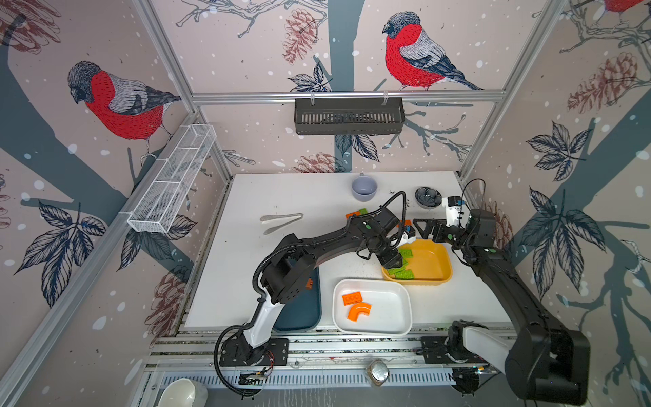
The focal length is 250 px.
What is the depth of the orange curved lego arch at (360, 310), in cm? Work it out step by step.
True size ≈ 8.9 cm
Edges: (347, 315), (372, 305)
Apparent size = √((372 - 347)² + (315 - 305)²) = 27 px
Depth = focal length × true size / apparent size = 250 × 8.9 / 27 = 82.4 cm
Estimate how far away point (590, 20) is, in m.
0.646
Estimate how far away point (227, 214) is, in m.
1.109
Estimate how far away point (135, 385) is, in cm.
70.1
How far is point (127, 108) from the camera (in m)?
0.702
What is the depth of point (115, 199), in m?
0.662
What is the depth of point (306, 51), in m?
0.875
